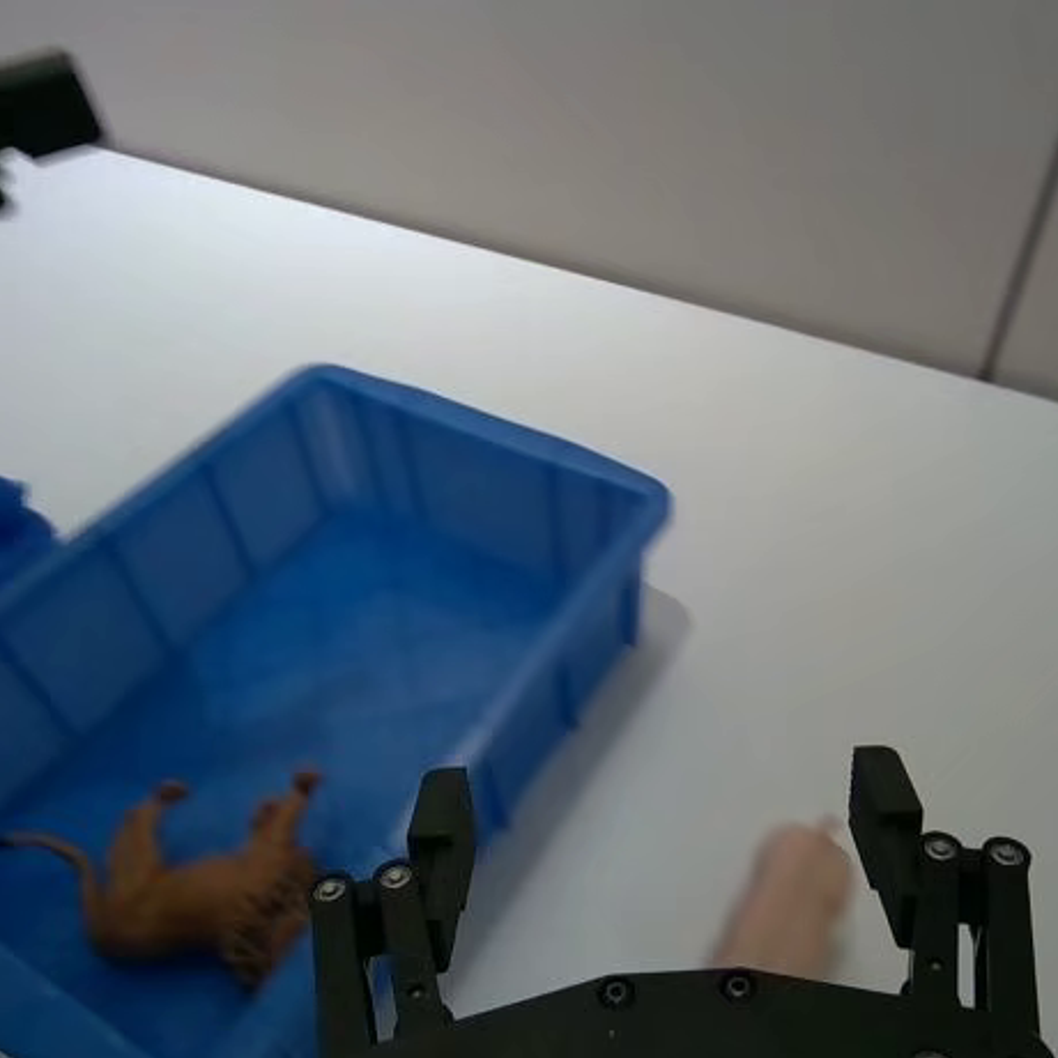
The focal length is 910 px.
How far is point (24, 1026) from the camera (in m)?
0.212
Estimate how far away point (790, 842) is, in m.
0.268
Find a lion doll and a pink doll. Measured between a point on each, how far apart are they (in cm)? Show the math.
Lion doll: at (203, 884), depth ≈ 27.1 cm
Pink doll: at (787, 898), depth ≈ 25.6 cm
Gap across the image ≈ 17.4 cm
Depth gap = 27.1 − 25.6 = 1.5 cm
Total distance = √(gap across the image² + depth gap²) = √(17.4² + 1.5²) = 17.5 cm
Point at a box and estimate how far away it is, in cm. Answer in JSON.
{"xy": [491, 435], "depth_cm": 36.0}
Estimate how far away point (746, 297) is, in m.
0.556
